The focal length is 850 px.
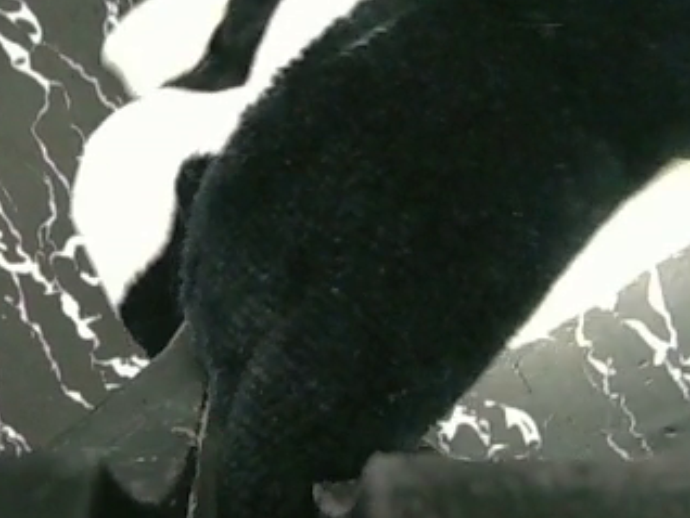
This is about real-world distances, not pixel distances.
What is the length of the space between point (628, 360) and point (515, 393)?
6.6cm

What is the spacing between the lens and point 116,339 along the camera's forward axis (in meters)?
0.47

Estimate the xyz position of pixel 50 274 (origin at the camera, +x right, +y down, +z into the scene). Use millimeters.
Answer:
(-164, 9, 464)

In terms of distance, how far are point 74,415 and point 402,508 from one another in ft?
1.56

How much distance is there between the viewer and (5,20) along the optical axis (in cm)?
43.8

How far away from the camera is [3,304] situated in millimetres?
464

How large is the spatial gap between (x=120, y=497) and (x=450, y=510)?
0.02m

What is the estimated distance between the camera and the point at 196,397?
0.09 metres

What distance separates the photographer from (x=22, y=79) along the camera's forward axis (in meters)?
0.44

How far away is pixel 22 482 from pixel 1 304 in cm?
46.8

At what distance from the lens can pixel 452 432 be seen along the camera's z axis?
1.630 feet

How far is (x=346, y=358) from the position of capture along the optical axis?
9.2 centimetres

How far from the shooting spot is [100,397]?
47.7 cm

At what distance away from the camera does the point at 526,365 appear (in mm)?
494

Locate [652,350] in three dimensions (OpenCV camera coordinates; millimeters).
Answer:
(170, 50, 498)

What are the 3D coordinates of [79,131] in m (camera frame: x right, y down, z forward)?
(-0.145, -0.070, 0.452)
